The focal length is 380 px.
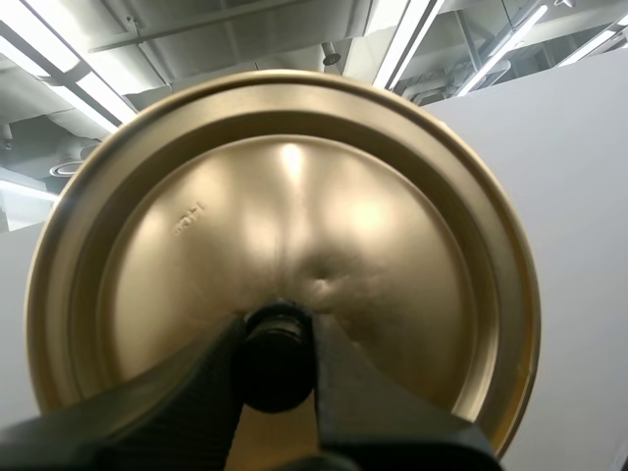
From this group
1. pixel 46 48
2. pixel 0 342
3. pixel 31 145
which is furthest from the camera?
pixel 31 145

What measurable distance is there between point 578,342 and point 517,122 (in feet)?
0.766

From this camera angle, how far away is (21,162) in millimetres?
1821

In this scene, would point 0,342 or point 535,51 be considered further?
point 535,51

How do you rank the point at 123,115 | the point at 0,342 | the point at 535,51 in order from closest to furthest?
the point at 0,342 < the point at 123,115 < the point at 535,51

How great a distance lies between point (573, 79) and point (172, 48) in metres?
1.410

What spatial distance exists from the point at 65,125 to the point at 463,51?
2045 mm

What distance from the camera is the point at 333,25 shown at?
1469mm

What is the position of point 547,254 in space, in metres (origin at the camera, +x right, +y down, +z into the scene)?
(0.225, 0.020, 0.377)

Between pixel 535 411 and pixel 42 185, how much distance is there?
231.3 centimetres

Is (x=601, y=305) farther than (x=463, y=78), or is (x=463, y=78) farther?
(x=463, y=78)

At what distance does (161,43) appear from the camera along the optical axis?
4.501 feet

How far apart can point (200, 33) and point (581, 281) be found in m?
1.432

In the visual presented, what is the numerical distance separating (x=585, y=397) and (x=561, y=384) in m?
0.030

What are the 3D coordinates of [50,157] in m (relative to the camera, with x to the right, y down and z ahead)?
(-1.309, -0.374, 1.827)

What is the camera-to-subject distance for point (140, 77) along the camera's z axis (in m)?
1.514

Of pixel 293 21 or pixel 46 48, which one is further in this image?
pixel 293 21

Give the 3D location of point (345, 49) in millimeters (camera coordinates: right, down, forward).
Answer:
(116, -866, 1777)

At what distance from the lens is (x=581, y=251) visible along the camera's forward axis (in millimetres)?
380

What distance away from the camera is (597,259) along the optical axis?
382 millimetres

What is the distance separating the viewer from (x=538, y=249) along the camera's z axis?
1.234ft

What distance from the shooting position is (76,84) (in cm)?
119.0

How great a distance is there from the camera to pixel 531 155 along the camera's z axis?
0.380 m
